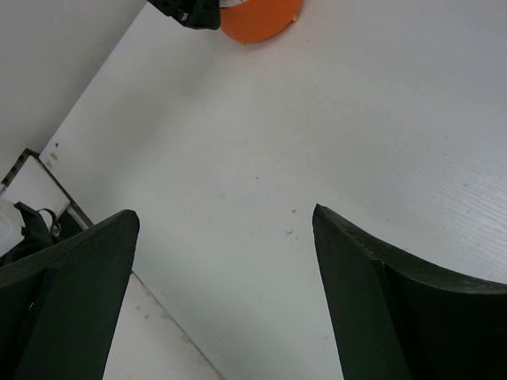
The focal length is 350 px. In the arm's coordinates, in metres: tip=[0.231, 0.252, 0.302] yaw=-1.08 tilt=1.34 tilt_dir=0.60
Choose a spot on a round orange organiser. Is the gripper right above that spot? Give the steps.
Round orange organiser: pixel (256, 19)
Where the gripper would land: (348, 286)
Gap right in the picture ≈ -0.058 m
Gap up in the picture ≈ 0.345 m
Picture right, in the arm's axes = (cos(yaw), sin(yaw)) = (cos(-1.08), sin(-1.08)) = (0.471, -0.882)
Picture up, in the arm's axes = (-sin(yaw), cos(yaw)) = (0.882, 0.471)
Move = gap right × picture right + gap up × picture up = -0.058 × (0.471, -0.882) + 0.345 × (0.882, 0.471) = (0.277, 0.214) m
Target = tip + move = (0.231, 0.252) + (0.277, 0.214) = (0.508, 0.466) m
Distance to move = √(0.277² + 0.214²) = 0.350 m
Lined up (within 0.02 m)? 0.350 ≥ 0.02, so no
